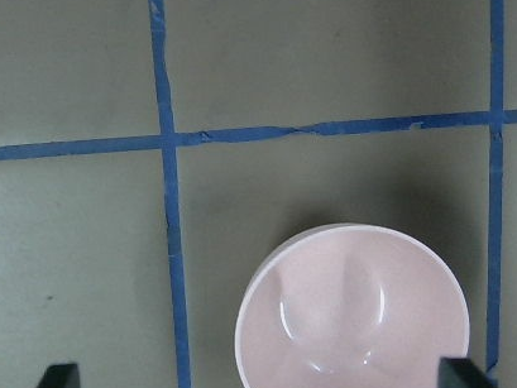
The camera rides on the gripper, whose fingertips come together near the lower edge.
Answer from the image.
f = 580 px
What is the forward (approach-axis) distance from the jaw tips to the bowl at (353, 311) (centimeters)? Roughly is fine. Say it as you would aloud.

Twenty-seven centimetres

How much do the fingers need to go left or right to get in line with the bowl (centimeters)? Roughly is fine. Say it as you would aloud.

Nine centimetres to the right

